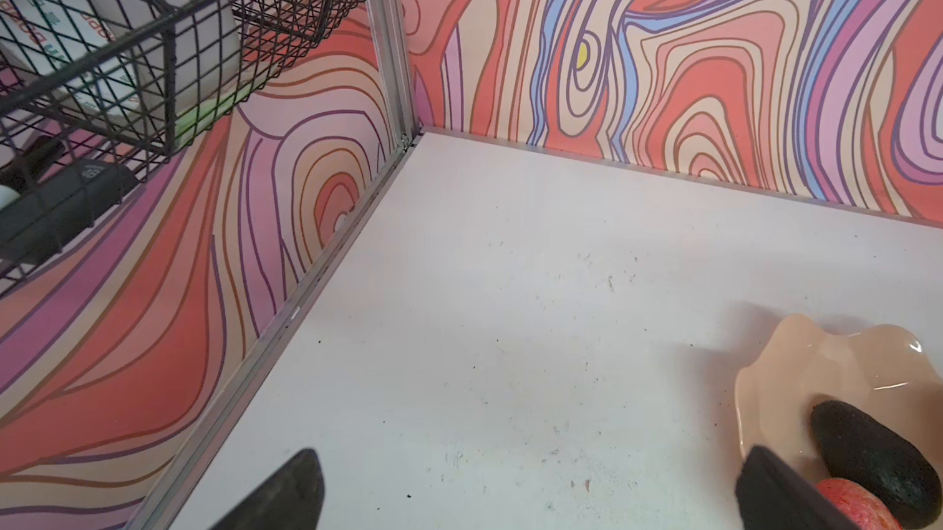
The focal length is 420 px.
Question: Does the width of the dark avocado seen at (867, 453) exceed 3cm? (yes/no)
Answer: Yes

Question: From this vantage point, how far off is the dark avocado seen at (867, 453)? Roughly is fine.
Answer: 32cm

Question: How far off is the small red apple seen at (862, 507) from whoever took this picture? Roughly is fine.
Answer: 29cm

